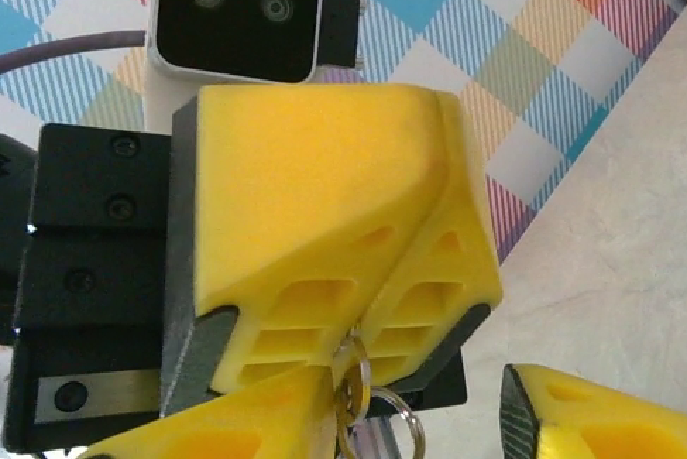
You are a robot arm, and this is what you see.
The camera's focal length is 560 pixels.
* **the key @ (350, 377) distance from viewpoint (centimetres):** 10
* **the key @ (350, 377) left-right relation to gripper:** left
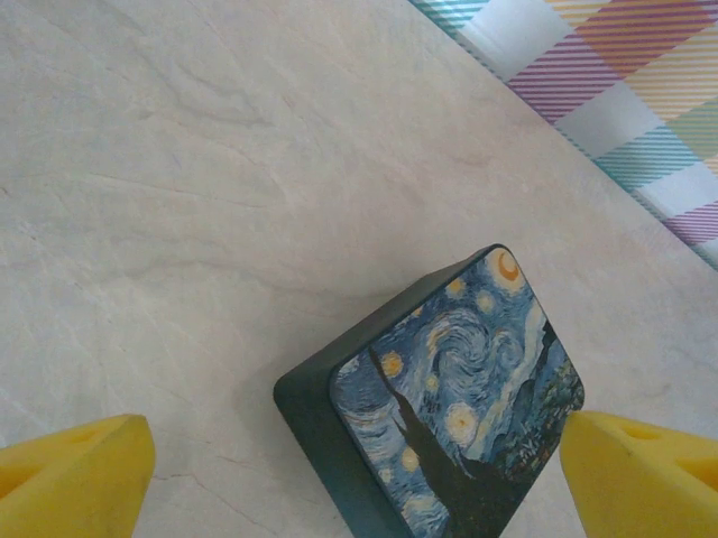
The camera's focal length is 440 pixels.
* **the box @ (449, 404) distance from viewpoint (centimetres):** 24
* **the box left-right relation to gripper:** right
